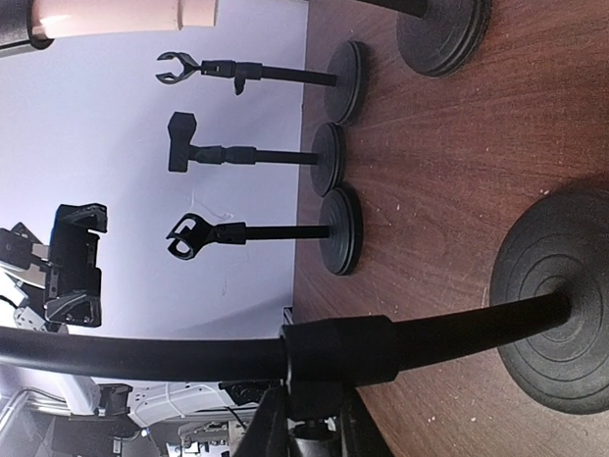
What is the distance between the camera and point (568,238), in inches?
The camera is separated from point (568,238) by 4.8 inches.

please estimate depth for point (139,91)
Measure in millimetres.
Relative to the camera, point (139,91) sits at a depth of 588 millimetres.

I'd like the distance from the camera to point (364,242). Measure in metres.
From the lens, point (364,242) is about 0.371 metres away.

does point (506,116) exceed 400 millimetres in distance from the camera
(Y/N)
N

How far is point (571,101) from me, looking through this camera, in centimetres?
The camera sees point (571,101) at a depth of 12.6 centimetres.

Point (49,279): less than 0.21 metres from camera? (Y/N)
N

